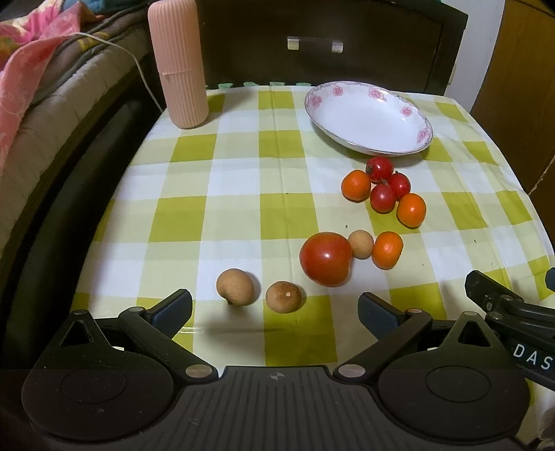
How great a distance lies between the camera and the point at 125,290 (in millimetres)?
201

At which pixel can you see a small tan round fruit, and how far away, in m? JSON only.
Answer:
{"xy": [361, 244], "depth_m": 0.214}

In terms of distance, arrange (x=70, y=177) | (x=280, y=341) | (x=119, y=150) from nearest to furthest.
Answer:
(x=280, y=341) < (x=70, y=177) < (x=119, y=150)

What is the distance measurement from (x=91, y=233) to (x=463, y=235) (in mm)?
413

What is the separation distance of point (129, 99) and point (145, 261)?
266mm

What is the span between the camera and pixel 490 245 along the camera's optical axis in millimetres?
230

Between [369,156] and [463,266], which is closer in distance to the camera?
[463,266]

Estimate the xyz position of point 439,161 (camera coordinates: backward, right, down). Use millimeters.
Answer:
(-302, 230, -102)

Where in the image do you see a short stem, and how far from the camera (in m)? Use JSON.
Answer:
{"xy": [229, 302], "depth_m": 0.192}

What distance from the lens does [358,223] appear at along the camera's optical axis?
24.9 cm

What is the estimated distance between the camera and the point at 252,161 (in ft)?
0.962

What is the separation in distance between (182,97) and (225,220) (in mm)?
180

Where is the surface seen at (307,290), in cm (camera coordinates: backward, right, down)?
(-21.0, 2.6, 4.6)

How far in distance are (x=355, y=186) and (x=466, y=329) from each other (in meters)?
0.195

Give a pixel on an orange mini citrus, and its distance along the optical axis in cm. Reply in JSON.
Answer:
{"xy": [387, 250], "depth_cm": 20.3}

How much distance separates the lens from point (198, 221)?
0.245 metres

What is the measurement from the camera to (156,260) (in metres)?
0.220

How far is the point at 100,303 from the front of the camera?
0.629 feet

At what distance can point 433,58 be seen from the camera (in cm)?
32.4

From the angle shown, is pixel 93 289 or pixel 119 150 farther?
pixel 119 150

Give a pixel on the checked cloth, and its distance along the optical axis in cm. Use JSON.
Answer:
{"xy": [222, 194], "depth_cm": 26.5}
